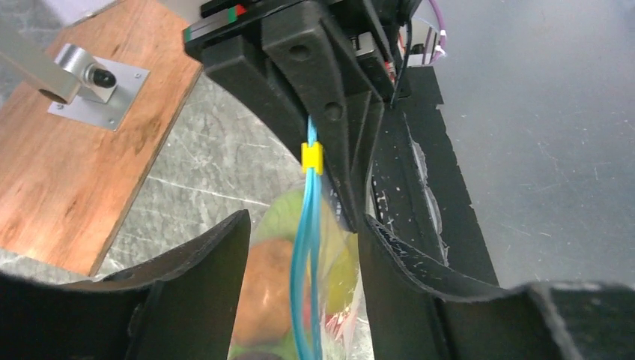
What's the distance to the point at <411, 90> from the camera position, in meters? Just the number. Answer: 0.453
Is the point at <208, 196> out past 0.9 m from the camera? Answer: no
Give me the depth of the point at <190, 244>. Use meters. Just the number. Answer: 0.102
